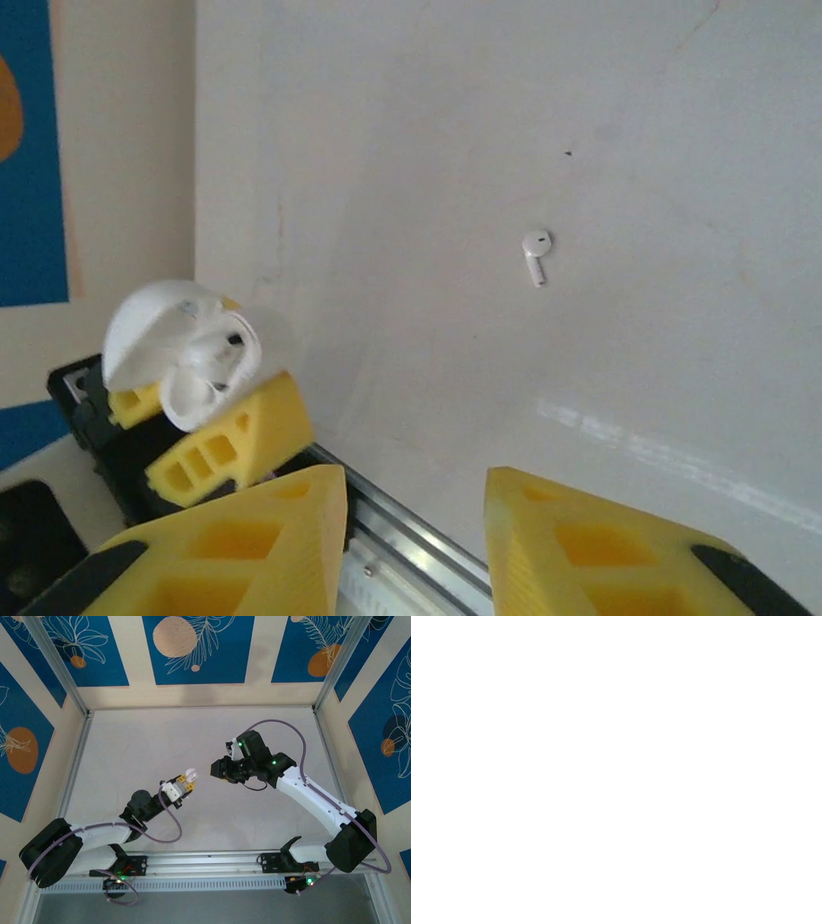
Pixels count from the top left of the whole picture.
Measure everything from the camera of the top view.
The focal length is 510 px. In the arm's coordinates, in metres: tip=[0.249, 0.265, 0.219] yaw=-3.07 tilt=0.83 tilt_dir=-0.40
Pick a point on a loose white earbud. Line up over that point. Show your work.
Loose white earbud: pixel (536, 254)
Spot straight below the gripper: (712, 342)
Error right in the picture ≈ -0.093 m
Error up in the picture ≈ 0.041 m
Picture right, in the arm's axes = (cos(yaw), sin(yaw)) = (cos(-3.07), sin(-3.07)) = (-0.997, -0.072)
Picture up, in the arm's axes = (-sin(yaw), cos(yaw)) = (0.072, -0.997)
Move = error right × picture right + error up × picture up = -0.093 × (-0.997, -0.072) + 0.041 × (0.072, -0.997) = (0.096, -0.034) m
Target = tip + move = (0.249, 0.265) + (0.096, -0.034) = (0.345, 0.231) m
Distance to move = √(0.096² + (-0.034)²) = 0.102 m
Lined up before moving (within 0.02 m)? 0.102 ≥ 0.02, so no
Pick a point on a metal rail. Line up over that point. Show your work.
Metal rail: pixel (411, 531)
Spot straight below the gripper: (712, 342)
Error right in the picture ≈ -0.204 m
Error up in the picture ≈ -0.185 m
Picture right, in the arm's axes = (cos(yaw), sin(yaw)) = (cos(-3.07), sin(-3.07)) = (-0.997, -0.072)
Picture up, in the arm's axes = (-sin(yaw), cos(yaw)) = (0.072, -0.997)
Move = error right × picture right + error up × picture up = -0.204 × (-0.997, -0.072) + (-0.185) × (0.072, -0.997) = (0.190, 0.199) m
Target = tip + move = (0.249, 0.265) + (0.190, 0.199) = (0.439, 0.464) m
Distance to move = √(0.190² + 0.199²) = 0.275 m
Lined up before moving (within 0.02 m)? 0.275 ≥ 0.02, so no
